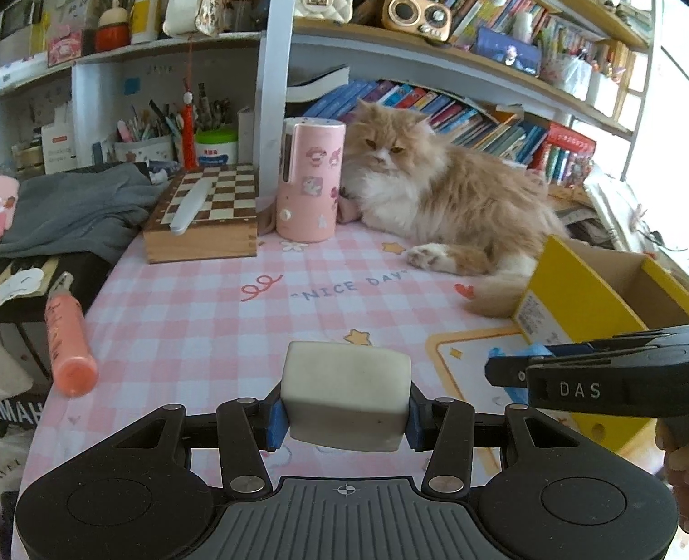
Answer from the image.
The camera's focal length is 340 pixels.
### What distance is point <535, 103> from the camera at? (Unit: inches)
~31.0 inches

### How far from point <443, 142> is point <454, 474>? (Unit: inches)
~22.0 inches

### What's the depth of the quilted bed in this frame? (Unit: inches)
not visible

